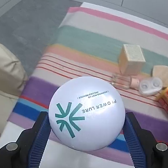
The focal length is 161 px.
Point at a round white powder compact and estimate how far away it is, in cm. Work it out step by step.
Location: (86, 113)
Endpoints: (49, 124), (123, 104)
Apparent span = sqrt((123 - 49)^2 + (124 - 104)^2) = 77 px
Real span: about 5.6 cm
Depth = focal length * real span / apparent span = 161 * 5.6 / 77 = 11.7 cm
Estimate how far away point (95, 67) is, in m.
0.37
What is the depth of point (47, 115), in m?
0.11
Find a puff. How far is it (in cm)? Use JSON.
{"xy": [163, 74], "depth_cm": 36.1}
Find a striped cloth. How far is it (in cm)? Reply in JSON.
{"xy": [86, 34], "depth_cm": 43.5}
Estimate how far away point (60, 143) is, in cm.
27.2
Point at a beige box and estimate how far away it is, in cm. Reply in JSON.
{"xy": [132, 58], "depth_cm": 33.1}
